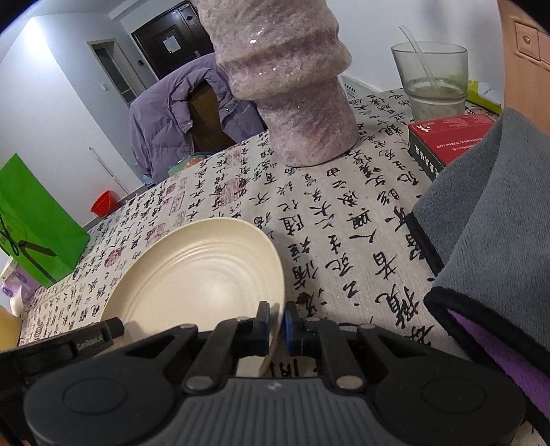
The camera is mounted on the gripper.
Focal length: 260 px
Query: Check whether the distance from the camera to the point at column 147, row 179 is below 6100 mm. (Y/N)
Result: Y
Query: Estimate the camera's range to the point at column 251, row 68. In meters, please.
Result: I'd say 0.198 m.
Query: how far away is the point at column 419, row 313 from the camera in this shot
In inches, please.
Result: It's roughly 5.5 in from the lens.
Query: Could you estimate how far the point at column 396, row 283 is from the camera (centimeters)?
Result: Depth: 15.9 cm.
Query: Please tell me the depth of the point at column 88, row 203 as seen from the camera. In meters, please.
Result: 2.539 m.
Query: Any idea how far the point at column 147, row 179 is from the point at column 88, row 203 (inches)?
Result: My estimate is 36.8 in.
